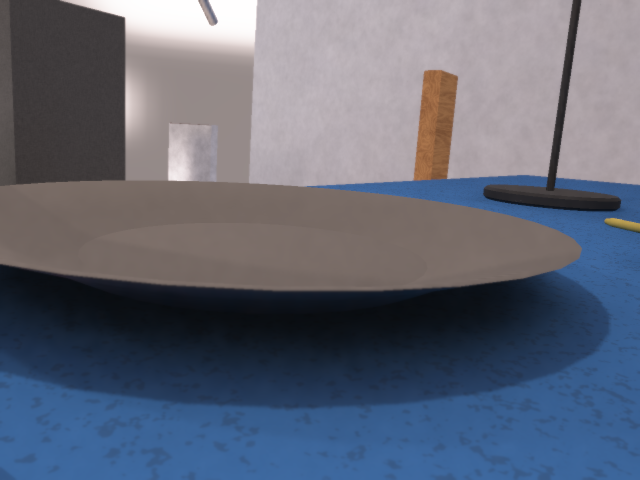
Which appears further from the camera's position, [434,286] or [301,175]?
[301,175]

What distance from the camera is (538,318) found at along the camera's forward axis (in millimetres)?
179

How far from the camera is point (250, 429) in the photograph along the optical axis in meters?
0.100

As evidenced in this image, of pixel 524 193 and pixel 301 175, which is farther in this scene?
pixel 301 175

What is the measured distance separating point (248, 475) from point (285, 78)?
16.020 ft

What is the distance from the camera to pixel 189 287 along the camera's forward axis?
114 millimetres

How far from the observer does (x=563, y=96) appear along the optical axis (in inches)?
23.31

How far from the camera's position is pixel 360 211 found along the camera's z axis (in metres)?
0.322

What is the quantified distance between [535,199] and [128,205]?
421 millimetres

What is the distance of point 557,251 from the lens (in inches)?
7.41

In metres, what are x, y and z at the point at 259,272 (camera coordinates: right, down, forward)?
(-0.022, 0.012, 0.199)

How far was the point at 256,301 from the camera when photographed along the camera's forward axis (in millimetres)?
145

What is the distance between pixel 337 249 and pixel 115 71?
268.2 cm

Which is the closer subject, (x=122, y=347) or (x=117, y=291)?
(x=122, y=347)

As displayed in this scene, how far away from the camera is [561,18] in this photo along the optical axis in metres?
2.743

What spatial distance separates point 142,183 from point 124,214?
0.152 feet

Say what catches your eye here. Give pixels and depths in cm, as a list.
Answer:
- plate (265,244): 25.1 cm

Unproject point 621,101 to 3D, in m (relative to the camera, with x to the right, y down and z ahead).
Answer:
(1.421, -0.653, 2.538)
